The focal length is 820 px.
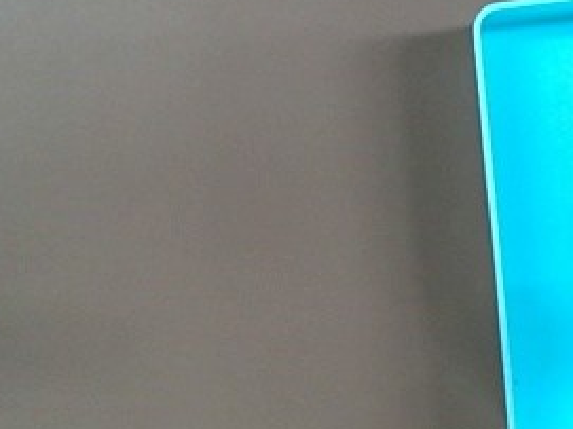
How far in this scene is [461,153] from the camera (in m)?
0.542

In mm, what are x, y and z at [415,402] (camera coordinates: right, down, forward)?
(92, 132, 578)

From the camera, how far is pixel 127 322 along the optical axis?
586 millimetres

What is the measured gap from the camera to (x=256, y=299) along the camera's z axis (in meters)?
0.573

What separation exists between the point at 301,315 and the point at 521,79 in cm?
21.9

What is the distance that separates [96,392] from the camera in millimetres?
599

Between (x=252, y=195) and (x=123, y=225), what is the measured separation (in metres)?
0.092

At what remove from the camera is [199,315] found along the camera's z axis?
580mm

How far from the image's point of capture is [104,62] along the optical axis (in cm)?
54.9

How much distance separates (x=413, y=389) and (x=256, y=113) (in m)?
0.222

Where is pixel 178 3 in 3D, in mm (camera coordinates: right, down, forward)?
(-70, -139, 536)

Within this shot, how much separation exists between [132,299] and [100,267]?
0.102ft

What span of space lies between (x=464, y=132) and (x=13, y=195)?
31.0cm

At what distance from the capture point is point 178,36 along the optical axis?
0.540m

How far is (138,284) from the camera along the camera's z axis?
57.9 centimetres

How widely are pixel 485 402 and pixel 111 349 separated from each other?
0.873 feet

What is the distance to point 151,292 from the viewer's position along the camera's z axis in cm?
57.9

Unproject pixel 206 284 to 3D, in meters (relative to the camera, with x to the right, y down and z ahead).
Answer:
(-0.054, 0.048, 0.574)
